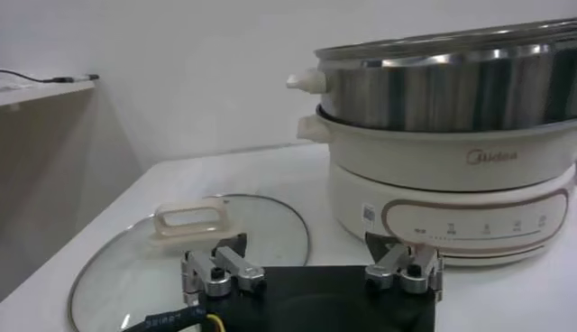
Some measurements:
Give the 3D distance separating the point at <119, 149> and the point at <450, 130>. (Unit: millimeters)
=> ~744 mm
The point at <386, 105> — depth? (Unit: millimeters)
=> ~265 mm
Give me the direct distance from the point at <386, 105> to the point at <553, 72>. (Unit: millimeters)
=> ~120 mm
Give the depth of the point at <119, 149> relative to the camera. (Unit: millimeters)
=> ~733 mm
